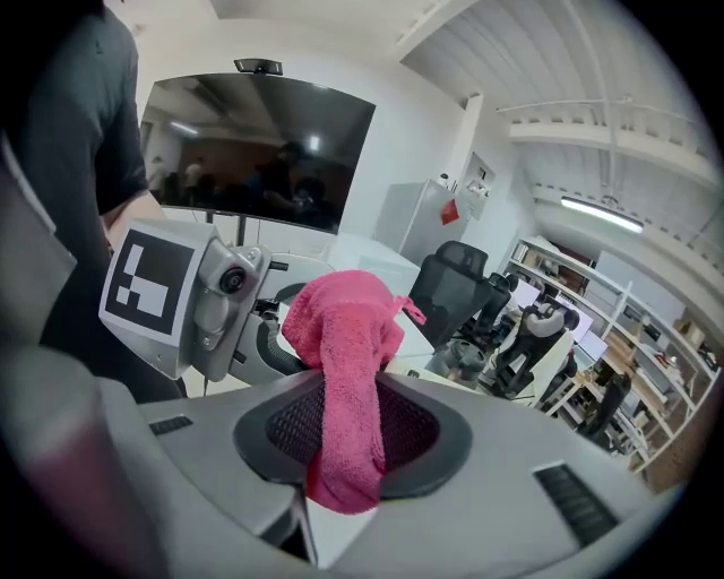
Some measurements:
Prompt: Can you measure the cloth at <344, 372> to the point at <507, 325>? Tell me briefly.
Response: Roughly 2602 millimetres.

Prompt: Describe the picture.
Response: A gripper holds a pink cloth in an office-like room with a large dark screen, a black office chair, desks and white shelving.

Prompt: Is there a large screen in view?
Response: Yes, there is.

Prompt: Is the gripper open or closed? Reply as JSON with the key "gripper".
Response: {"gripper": "closed"}

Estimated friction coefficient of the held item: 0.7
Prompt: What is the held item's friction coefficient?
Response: About 0.7

